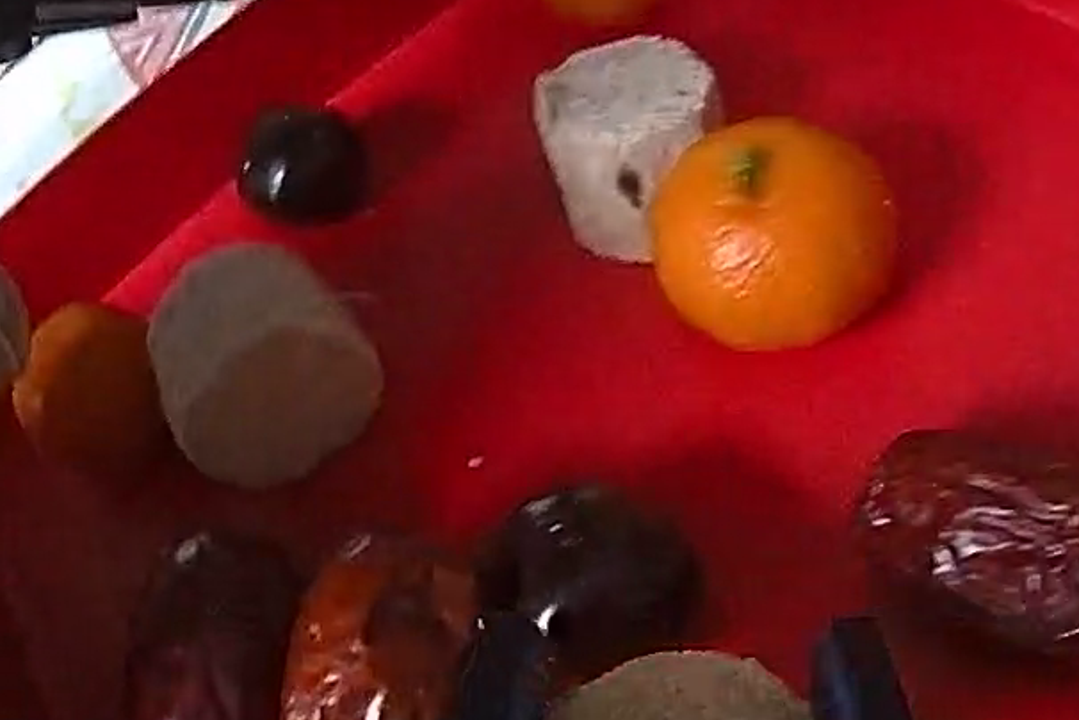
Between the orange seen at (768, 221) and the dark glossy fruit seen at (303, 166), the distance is 0.103 m.
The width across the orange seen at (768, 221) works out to 0.036 m.
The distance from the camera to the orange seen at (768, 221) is 0.151 m.
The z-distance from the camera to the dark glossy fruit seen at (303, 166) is 0.205 m.
